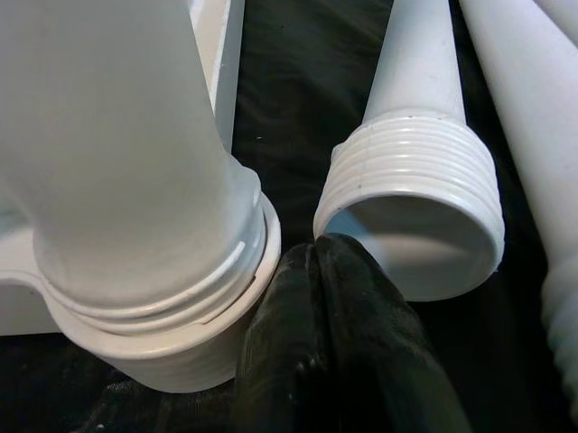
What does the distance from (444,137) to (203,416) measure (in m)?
0.100

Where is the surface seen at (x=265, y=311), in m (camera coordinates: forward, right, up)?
(0.065, -0.004, -0.018)

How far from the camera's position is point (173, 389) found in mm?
97

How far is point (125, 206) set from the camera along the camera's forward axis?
0.062 metres

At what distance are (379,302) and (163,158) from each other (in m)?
0.044

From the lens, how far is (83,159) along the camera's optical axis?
57mm

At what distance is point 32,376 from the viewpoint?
0.104 metres

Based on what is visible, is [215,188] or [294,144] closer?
[215,188]

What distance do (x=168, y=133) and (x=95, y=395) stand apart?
0.267 ft

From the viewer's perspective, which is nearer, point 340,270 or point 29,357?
point 340,270

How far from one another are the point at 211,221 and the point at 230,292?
1.5cm

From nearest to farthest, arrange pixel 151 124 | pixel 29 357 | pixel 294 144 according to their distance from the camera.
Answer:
pixel 151 124 → pixel 29 357 → pixel 294 144

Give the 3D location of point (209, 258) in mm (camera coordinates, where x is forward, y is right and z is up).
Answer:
(72, -16, -9)

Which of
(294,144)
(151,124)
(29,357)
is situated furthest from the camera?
(294,144)

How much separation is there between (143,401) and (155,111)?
0.081 metres

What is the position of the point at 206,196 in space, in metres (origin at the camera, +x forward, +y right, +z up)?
(0.070, -0.016, 0.003)

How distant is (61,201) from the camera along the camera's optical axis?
62 millimetres

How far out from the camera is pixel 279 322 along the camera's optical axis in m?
0.062

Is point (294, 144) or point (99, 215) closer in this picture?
point (99, 215)

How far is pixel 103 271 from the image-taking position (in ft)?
0.220

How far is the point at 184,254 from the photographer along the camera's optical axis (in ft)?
0.230

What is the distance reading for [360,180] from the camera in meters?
0.096
